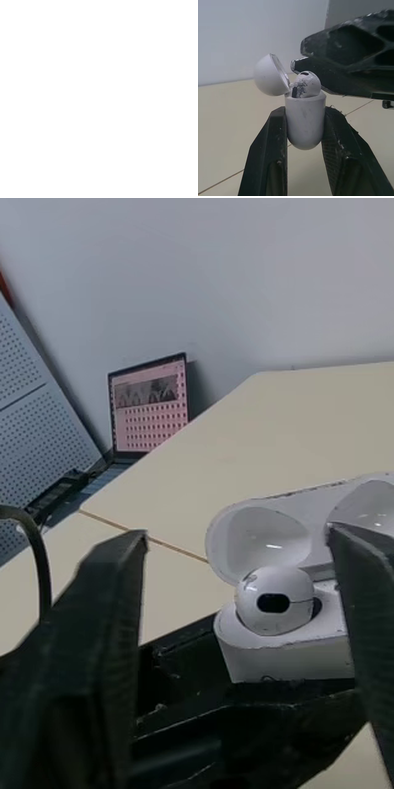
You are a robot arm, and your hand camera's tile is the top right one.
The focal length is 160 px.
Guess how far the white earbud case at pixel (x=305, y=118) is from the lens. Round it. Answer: Approximately 7 cm.
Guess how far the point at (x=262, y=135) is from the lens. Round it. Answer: Approximately 7 cm.
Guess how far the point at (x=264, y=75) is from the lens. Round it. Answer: Approximately 7 cm.
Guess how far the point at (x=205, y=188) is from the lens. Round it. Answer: Approximately 20 cm.
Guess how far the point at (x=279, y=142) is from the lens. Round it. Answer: Approximately 6 cm.
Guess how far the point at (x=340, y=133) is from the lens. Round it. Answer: Approximately 7 cm.
